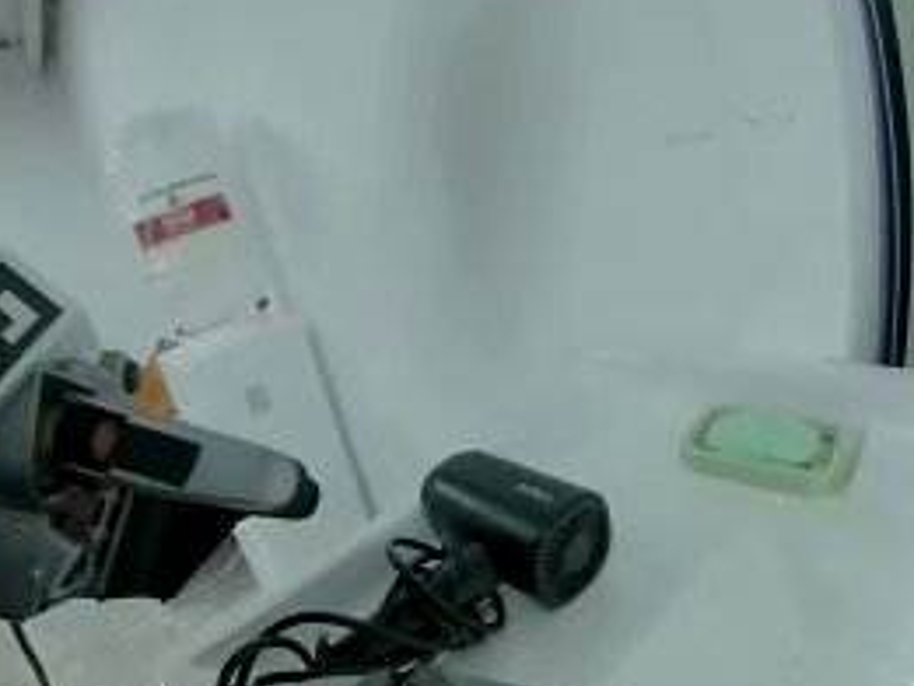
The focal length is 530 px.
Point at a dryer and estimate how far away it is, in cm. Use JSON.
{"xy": [520, 526], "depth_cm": 30.4}
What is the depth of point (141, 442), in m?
0.201
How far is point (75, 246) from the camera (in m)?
2.898
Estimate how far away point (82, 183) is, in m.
2.861
